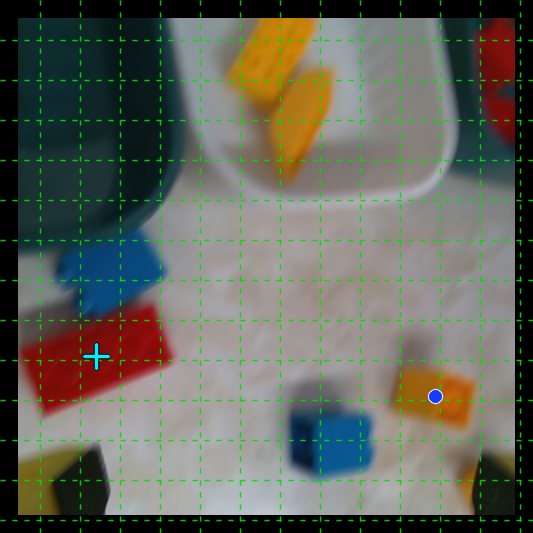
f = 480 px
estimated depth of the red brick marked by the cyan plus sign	223 millimeters
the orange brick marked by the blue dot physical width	31 millimeters
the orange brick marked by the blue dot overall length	49 millimeters
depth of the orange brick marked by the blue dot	293 millimeters
